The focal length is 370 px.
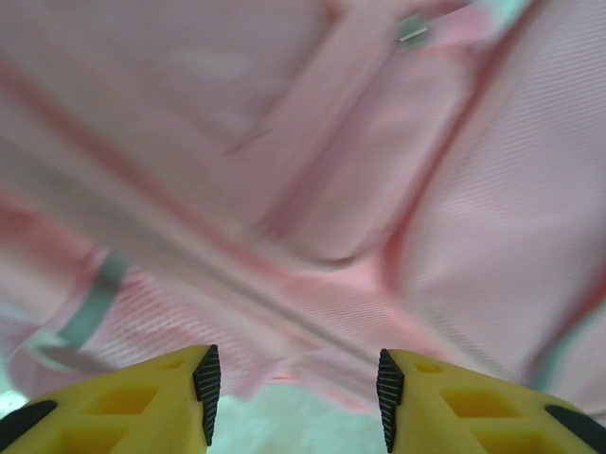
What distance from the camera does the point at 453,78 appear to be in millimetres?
143

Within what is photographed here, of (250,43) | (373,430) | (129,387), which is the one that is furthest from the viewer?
(373,430)

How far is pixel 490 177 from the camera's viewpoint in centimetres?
15.1

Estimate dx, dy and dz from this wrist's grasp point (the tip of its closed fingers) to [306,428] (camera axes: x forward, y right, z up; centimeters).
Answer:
(18.1, 0.6, -11.3)

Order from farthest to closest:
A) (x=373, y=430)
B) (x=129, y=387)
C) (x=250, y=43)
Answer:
1. (x=373, y=430)
2. (x=250, y=43)
3. (x=129, y=387)

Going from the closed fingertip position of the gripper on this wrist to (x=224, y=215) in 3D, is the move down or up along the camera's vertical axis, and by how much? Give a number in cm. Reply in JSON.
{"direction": "up", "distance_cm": 4.0}

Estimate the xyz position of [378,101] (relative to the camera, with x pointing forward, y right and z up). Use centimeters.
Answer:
(13.8, 3.0, 4.8)

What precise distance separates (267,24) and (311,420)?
0.260 meters

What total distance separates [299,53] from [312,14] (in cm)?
1.5

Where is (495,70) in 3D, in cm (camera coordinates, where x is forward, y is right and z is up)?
(15.0, 8.1, 6.5)

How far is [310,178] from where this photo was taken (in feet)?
0.472

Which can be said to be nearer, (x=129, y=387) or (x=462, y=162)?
(x=129, y=387)

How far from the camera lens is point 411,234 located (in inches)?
6.01

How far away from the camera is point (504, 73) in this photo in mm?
150

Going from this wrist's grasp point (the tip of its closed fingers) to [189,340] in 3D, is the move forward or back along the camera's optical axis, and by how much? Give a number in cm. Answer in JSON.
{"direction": "forward", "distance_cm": 5.5}

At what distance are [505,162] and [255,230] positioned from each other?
0.348 feet

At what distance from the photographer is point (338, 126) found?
14.1 centimetres

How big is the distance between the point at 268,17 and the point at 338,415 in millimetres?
278

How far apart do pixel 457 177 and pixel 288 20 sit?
0.292ft

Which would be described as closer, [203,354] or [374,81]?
[203,354]

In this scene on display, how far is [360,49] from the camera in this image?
132 mm

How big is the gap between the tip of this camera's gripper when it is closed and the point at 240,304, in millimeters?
60

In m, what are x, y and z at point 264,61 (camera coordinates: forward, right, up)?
(0.135, -0.012, 0.062)

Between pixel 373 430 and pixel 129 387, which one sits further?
pixel 373 430

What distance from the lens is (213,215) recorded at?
13.5 centimetres

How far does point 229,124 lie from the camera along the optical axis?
13.4 cm

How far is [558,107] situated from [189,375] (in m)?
0.178
